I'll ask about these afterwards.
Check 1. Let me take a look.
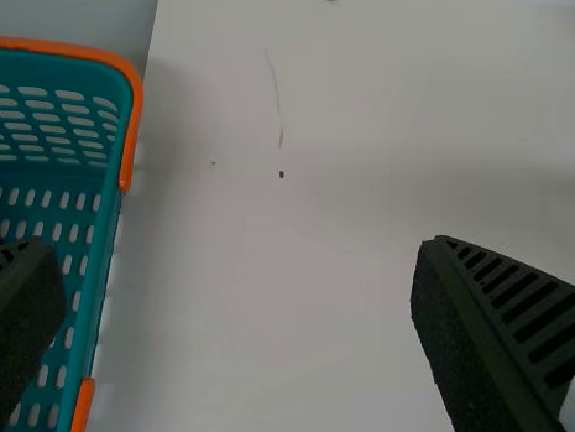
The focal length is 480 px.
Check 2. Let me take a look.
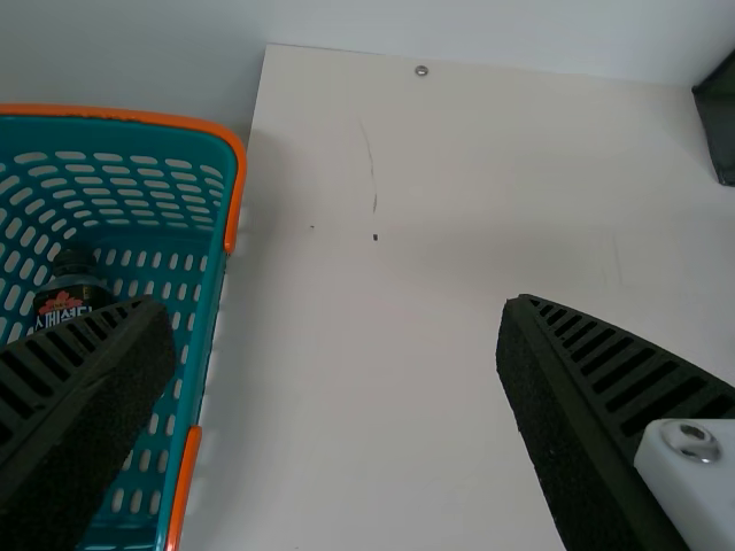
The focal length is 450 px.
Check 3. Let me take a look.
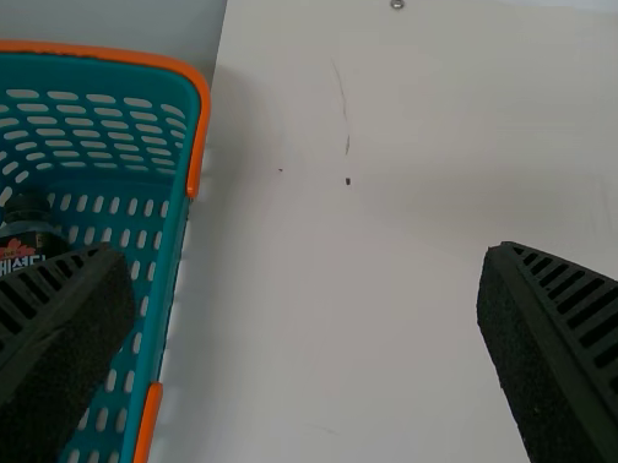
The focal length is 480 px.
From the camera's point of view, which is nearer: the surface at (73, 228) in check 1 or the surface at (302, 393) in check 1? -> Comparing the surface at (73, 228) in check 1 with the surface at (302, 393) in check 1, the nearer to the camera is the surface at (302, 393) in check 1.
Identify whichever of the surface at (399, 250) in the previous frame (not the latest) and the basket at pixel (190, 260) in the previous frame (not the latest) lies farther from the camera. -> Of the surface at (399, 250) in the previous frame (not the latest) and the basket at pixel (190, 260) in the previous frame (not the latest), the more remote from the camera is the basket at pixel (190, 260) in the previous frame (not the latest).
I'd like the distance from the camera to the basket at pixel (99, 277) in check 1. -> The distance from the camera to the basket at pixel (99, 277) in check 1 is 32.7 centimeters.
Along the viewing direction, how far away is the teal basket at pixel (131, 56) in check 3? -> The teal basket at pixel (131, 56) in check 3 is at a depth of 38.4 centimeters.
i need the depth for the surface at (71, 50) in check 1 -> Looking through the camera, the surface at (71, 50) in check 1 is about 37.3 centimeters away.
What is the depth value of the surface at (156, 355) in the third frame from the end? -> The surface at (156, 355) in the third frame from the end lies at roughly 34.9 centimeters from the camera.
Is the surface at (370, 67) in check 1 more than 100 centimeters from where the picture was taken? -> no
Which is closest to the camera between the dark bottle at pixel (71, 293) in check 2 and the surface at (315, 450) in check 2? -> Of the dark bottle at pixel (71, 293) in check 2 and the surface at (315, 450) in check 2, nearest the camera position is the surface at (315, 450) in check 2.
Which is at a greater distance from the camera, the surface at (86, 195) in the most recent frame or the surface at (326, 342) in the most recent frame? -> Between the surface at (86, 195) in the most recent frame and the surface at (326, 342) in the most recent frame, the one lying at greater depth is the surface at (86, 195) in the most recent frame.
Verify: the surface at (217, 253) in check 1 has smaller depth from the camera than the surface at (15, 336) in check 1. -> no
